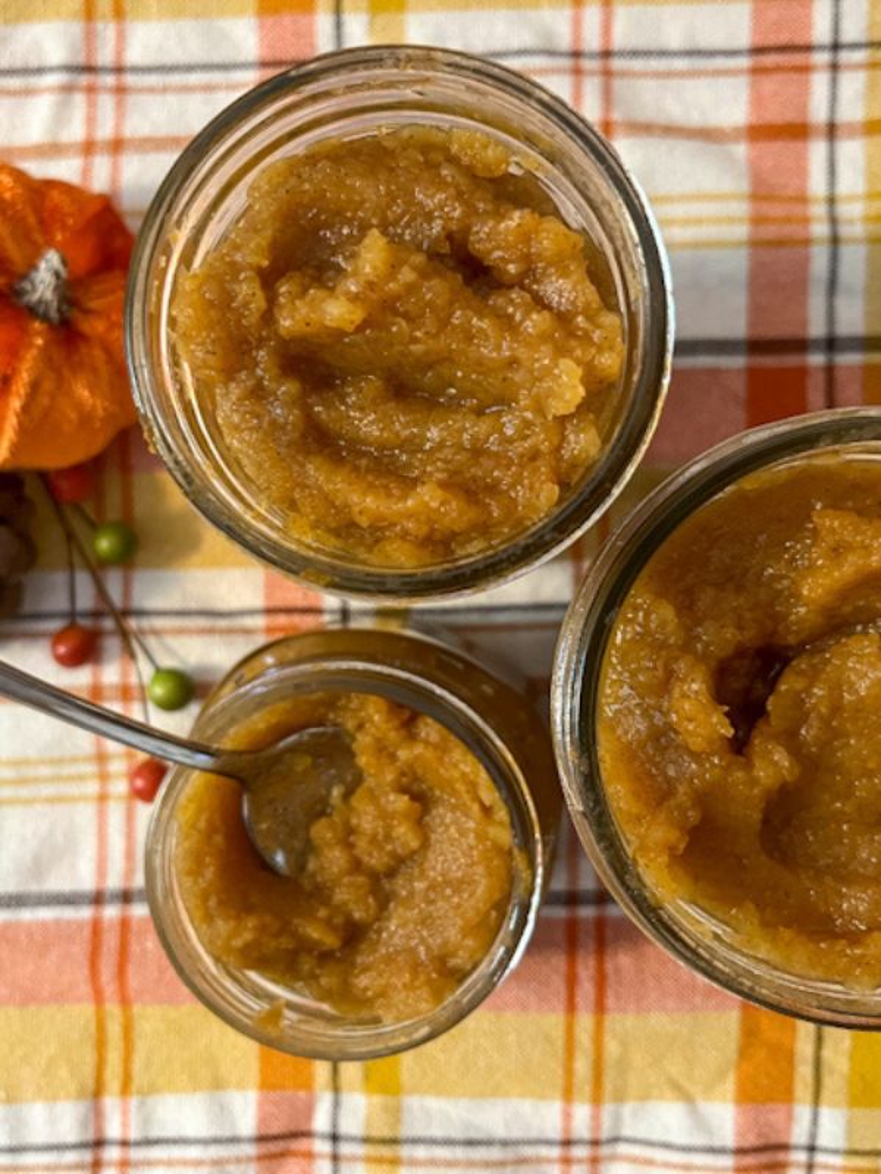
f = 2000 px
Input: Please report the distance between the lens and the jar rim seen at (605, 464). Roughly is fine. Answer in a sentence.
Output: The camera is 308 mm from the jar rim seen at (605, 464).
Input: Camera-to-berry stem seen at (104, 599) range? Roughly is fine. Tell me briefly.
Output: 389 mm.
Input: What's the range from the camera to the pumpkin stem seen at (46, 289)? Roughly is fine. Answer in a sentence.
Output: It's 363 mm away.
Input: how far away is the artificial berry sprig seen at (81, 637) from the pumpkin spice applesauce seen at (401, 347)
Roughly is fine. Tell me briefly.
Output: Estimated: 111 mm.
Input: Distance of the pumpkin spice applesauce seen at (401, 347) from the lens? Roughly is fine. Tell me briefly.
Output: Estimated at 308 mm.
Input: Depth-wise, the artificial berry sprig seen at (81, 637) or the glass mason jar seen at (363, 113): which comes first? Answer in a sentence.
Output: That would be the glass mason jar.
